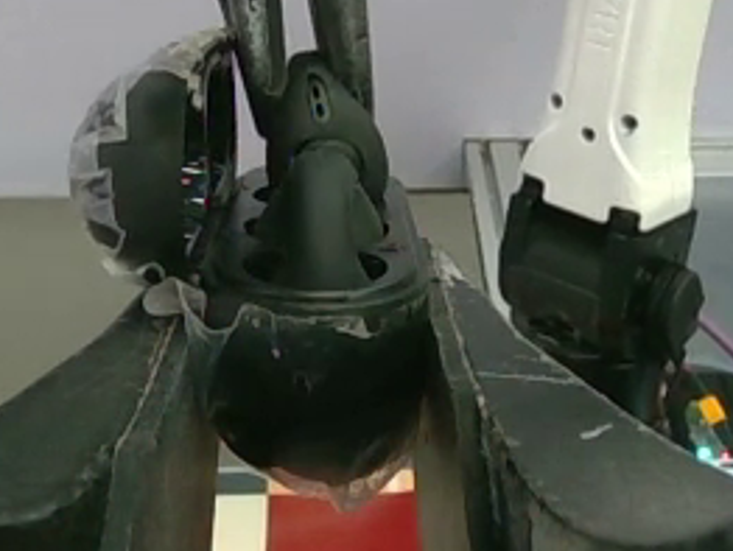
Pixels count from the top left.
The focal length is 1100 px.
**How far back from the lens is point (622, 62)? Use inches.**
around 18.0 in

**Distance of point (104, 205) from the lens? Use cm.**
around 10.7 cm

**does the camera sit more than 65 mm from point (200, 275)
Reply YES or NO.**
YES

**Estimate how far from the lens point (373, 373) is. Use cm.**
around 10.9 cm

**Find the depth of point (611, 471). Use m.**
around 0.080 m

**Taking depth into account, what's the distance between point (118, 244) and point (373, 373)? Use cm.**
around 2.8 cm

